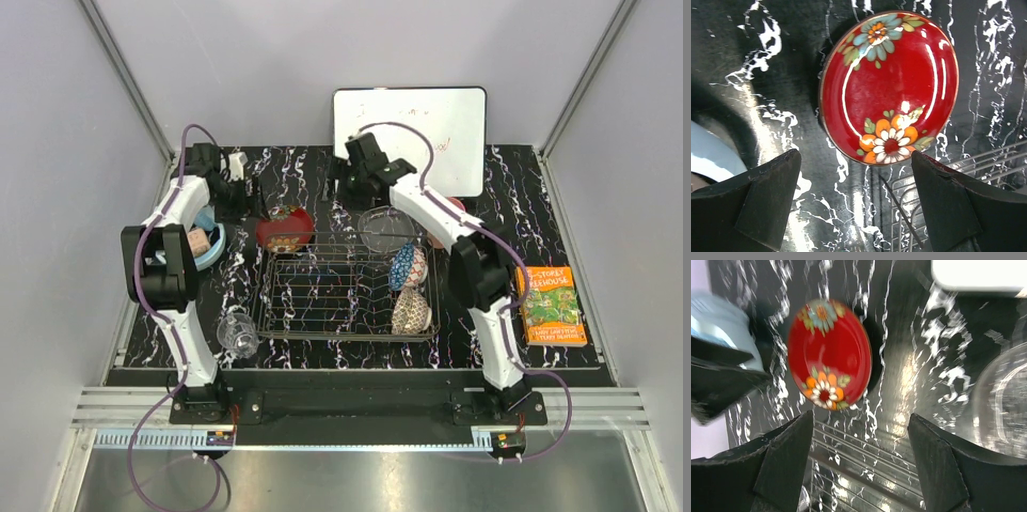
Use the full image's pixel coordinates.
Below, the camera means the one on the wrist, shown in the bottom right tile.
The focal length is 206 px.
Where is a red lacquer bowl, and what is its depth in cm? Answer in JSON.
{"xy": [828, 354], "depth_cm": 30.9}
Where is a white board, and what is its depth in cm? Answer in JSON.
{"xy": [977, 273], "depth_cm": 17.3}
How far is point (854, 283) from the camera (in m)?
0.268
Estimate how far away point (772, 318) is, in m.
0.365
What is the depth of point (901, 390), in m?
0.268
